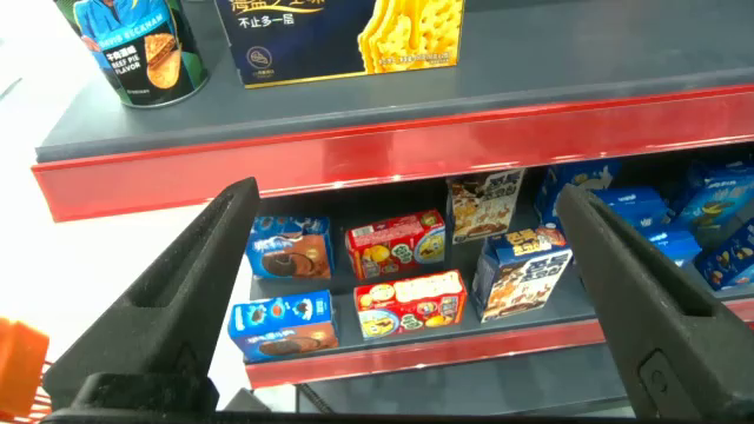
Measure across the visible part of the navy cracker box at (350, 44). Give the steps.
Physical span ≈ 17.4 cm
Endpoints: (229, 44), (458, 44)
Span in the image = 458 - 229 = 229 px
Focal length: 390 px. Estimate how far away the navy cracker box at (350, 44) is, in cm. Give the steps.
Depth = focal length * physical span / span in the image = 390 * 17.4 / 229 = 29.6 cm
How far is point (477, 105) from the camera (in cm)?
28.3
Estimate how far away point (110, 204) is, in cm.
26.7
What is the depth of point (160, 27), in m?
0.262
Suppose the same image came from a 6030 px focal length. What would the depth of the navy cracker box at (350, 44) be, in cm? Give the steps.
Depth = focal length * physical span / span in the image = 6030 * 17.4 / 229 = 458.2 cm
